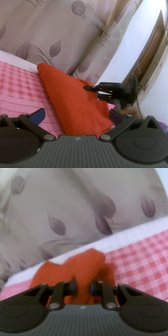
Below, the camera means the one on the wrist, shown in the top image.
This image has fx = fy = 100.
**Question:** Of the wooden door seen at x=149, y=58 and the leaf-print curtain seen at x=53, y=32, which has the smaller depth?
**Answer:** the leaf-print curtain

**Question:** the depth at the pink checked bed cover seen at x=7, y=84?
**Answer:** 172 mm

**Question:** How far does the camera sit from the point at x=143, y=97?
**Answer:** 1282 mm

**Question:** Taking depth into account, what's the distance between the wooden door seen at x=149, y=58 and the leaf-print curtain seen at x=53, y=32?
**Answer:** 1258 mm

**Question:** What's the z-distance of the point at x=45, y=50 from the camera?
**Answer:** 382 mm

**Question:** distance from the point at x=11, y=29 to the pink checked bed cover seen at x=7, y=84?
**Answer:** 230 mm

